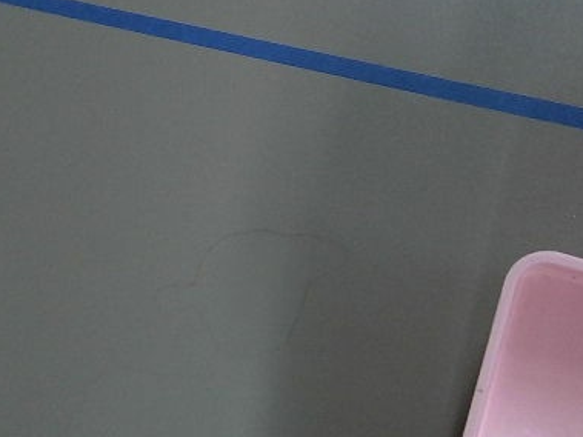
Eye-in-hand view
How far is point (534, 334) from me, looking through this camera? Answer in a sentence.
The z-distance from the camera to point (534, 334) is 0.340 m.
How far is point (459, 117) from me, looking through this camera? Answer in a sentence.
The z-distance from the camera to point (459, 117) is 0.354 m.
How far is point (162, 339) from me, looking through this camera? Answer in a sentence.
The z-distance from the camera to point (162, 339) is 0.394 m.
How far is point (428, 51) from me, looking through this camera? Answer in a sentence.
The z-distance from the camera to point (428, 51) is 0.359 m.
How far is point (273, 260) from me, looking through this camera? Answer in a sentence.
The z-distance from the camera to point (273, 260) is 0.378 m.
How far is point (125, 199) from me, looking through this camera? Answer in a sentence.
The z-distance from the camera to point (125, 199) is 0.400 m.
